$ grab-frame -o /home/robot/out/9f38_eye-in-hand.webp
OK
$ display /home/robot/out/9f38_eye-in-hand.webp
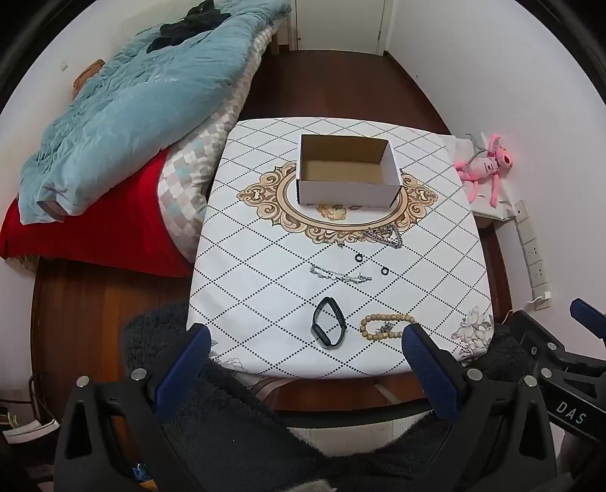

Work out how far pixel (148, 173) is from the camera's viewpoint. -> Looks like 15.2 inches.
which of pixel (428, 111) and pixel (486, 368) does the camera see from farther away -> Pixel (428, 111).
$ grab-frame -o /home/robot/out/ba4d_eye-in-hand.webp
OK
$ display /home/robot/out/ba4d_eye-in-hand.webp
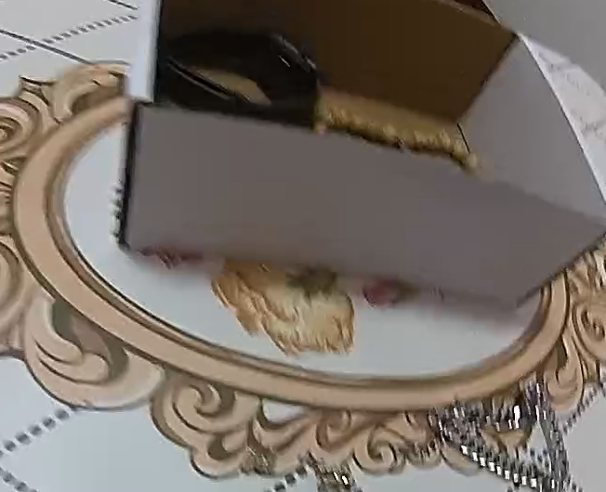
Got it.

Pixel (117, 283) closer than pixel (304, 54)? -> Yes
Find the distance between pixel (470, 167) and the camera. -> That's 11.4 inches.
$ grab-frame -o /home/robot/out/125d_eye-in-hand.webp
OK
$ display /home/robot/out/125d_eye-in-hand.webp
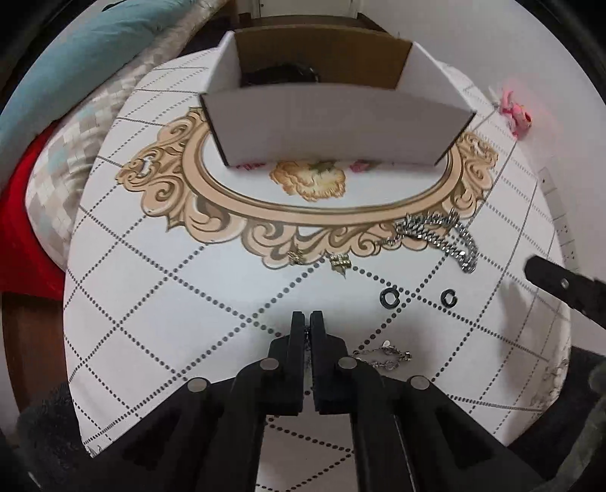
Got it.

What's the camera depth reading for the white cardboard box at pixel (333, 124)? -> 5.1 inches, roughly.
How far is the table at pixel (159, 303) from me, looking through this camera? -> Depth: 5.2 inches.
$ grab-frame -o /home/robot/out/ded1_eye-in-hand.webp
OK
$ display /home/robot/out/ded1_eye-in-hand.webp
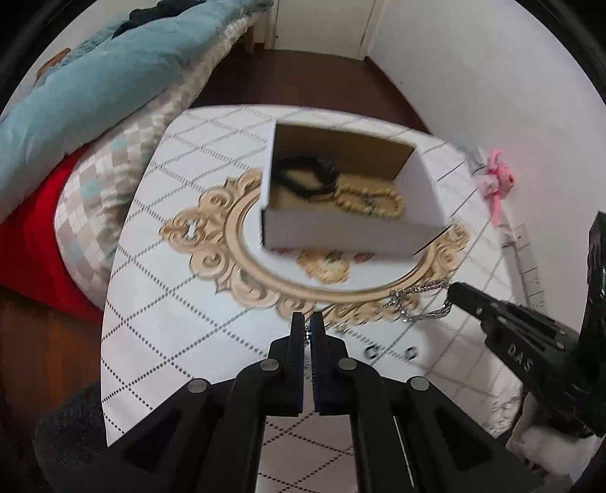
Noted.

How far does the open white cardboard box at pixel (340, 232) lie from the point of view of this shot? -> Estimated at 8.1 inches.
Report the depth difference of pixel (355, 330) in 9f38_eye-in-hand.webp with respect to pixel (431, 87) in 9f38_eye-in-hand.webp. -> Roughly -28.2 inches.
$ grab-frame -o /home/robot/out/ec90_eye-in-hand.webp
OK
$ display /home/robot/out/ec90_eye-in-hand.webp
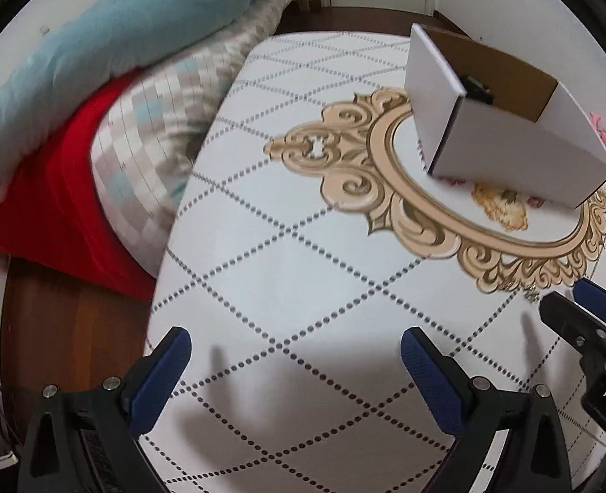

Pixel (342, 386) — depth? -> That's 4.7 inches.
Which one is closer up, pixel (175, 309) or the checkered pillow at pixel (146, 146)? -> Pixel (175, 309).
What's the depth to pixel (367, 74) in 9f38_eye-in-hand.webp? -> Close to 54.4 inches.
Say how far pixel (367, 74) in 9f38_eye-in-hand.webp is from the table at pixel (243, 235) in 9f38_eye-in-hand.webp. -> I get 71.8 inches.
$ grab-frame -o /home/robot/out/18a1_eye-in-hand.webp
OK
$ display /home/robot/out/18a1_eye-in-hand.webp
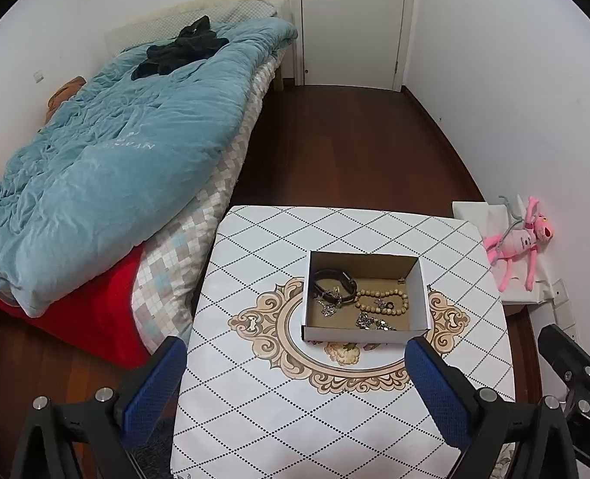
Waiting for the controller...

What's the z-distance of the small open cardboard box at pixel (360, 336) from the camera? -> It's roughly 13.6 inches from the lens.
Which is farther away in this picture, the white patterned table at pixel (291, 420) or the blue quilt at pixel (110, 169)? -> the blue quilt
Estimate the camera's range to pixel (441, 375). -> It's about 2.9 inches away.
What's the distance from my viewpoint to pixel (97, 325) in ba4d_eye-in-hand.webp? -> Depth: 7.1 inches.
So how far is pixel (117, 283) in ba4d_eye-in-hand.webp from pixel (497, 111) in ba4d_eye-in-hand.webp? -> Somewhere around 8.1 inches.
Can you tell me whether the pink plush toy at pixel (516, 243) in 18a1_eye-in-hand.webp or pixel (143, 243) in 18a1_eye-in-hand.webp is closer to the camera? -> Pixel (143, 243) in 18a1_eye-in-hand.webp, it seems.
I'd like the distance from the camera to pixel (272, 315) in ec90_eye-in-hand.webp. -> Around 5.4 inches.
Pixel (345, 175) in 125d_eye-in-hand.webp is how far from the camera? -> Roughly 6.4 inches from the viewpoint.
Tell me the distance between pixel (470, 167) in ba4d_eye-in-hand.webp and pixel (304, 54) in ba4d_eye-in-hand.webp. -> Straight line: 4.1 inches.
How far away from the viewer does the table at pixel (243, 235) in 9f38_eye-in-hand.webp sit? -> The depth is 15.8 inches.
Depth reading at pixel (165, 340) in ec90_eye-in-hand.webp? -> The camera is 3.6 inches from pixel (165, 340) in ec90_eye-in-hand.webp.
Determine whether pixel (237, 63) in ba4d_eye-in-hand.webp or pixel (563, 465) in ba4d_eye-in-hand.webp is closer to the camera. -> pixel (563, 465) in ba4d_eye-in-hand.webp
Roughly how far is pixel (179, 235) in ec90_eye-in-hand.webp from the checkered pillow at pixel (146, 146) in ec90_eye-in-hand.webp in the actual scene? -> My estimate is 4.4 inches.
